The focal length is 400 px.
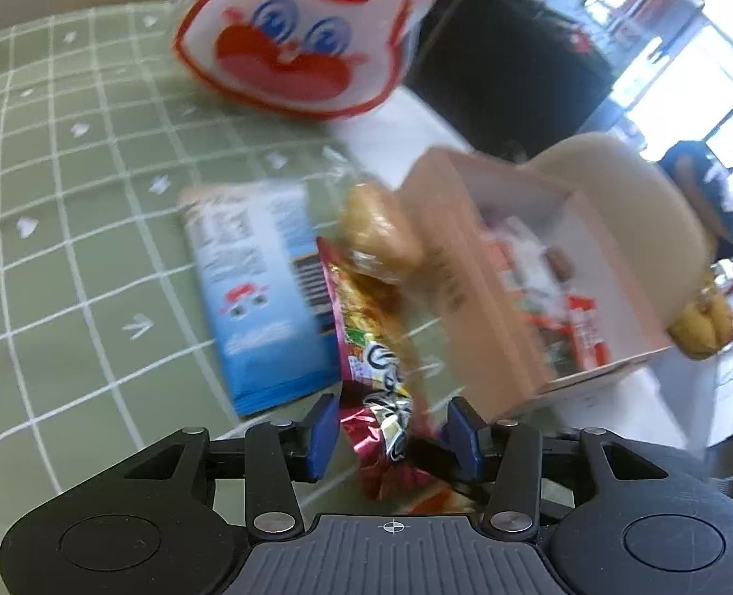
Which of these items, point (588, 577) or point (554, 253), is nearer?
point (588, 577)

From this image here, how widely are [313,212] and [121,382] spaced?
180 mm

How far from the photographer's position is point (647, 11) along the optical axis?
2.48m

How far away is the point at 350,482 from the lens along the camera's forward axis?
0.19m

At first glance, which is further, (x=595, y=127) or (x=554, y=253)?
(x=595, y=127)

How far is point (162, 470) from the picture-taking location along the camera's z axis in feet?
0.25

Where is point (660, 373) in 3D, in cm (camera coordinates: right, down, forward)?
(180.6, 46.0, 196.4)

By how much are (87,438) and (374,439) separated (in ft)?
0.45

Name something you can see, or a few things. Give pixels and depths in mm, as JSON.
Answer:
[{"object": "blue packet", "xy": [254, 288], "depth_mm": 219}]

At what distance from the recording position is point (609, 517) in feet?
0.17

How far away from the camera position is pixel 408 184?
1.029ft

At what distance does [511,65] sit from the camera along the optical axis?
174.1 centimetres

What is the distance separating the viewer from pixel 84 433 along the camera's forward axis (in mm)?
151

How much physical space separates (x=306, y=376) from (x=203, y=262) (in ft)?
0.28

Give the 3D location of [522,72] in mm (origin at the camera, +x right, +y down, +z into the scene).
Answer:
(776, -1158, 1710)

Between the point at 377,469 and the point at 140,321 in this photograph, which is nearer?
the point at 377,469

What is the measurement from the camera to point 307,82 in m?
0.31

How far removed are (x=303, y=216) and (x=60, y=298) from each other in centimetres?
16.4
